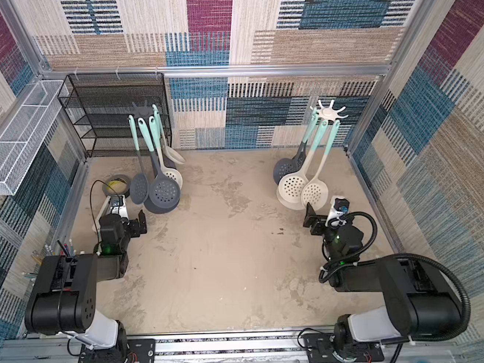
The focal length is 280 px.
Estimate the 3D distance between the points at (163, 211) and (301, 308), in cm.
55.6
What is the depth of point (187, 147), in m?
1.25
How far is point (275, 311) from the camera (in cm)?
81.8
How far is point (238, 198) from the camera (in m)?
1.07
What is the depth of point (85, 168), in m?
1.21
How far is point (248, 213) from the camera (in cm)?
103.5
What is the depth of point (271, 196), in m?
1.06
